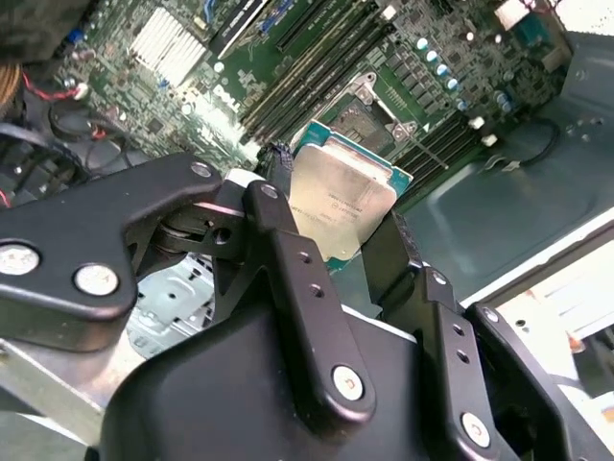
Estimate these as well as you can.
Check if the cpu seen at (341, 197) is closer to camera than the spot at pixel (433, 115).
Answer:
yes
Distance from camera to the spot at pixel (355, 137): does it exceed 50cm?
Answer:
no
Estimate how far from the lens the spot at pixel (352, 51) is. Reply in plain English.
Answer:
It's about 30.2cm away.
Could you estimate how far the spot at pixel (40, 275) is from the camera? Reply in plain English.
Answer:
Close to 5.9cm.
the camera and the spot at pixel (219, 68) more than 62cm apart?
Answer:
no
Give the depth of the spot at pixel (182, 424) relative to the camera. Reply in plain English.
Answer:
It's about 5.3cm away.
Could you work out the distance between the cpu seen at (341, 197) and the spot at pixel (433, 115)? Reply in plain English.
Answer:
Roughly 21.8cm in a straight line.
How far does the spot at pixel (54, 348) lie from the point of view of this shot? Reply in plain English.
Answer:
I'd say 6.1cm.
